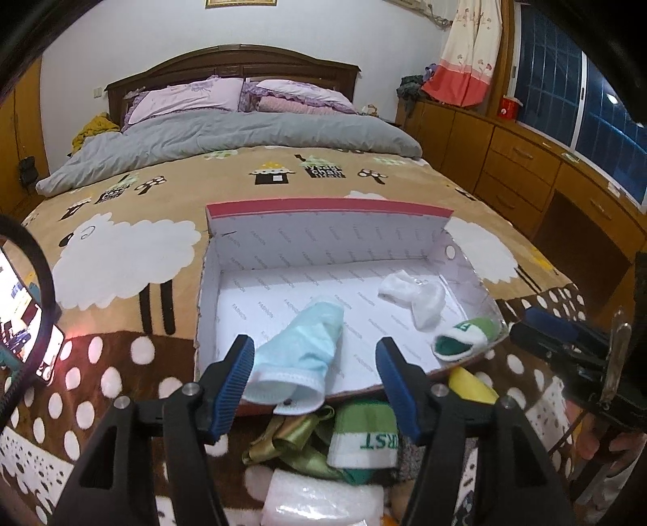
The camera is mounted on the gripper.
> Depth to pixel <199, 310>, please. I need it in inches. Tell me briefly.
Along the camera's viewing axis, pixel <199, 310> is 7.0 in out.
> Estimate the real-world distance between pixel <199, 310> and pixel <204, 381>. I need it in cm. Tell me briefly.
In the real scene, pixel <199, 310> and pixel <204, 381> are separated by 11.3 cm, point to point.
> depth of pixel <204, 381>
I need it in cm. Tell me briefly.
The range from the camera to pixel <204, 381> is 7.8 cm.
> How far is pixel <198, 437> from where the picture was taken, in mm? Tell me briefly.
The estimated depth of pixel <198, 437> from the camera is 54 mm.
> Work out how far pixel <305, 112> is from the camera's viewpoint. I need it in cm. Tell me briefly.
Relative to the camera, pixel <305, 112> sits at a depth of 119.6 cm.
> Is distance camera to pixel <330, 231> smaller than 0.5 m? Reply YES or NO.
YES.
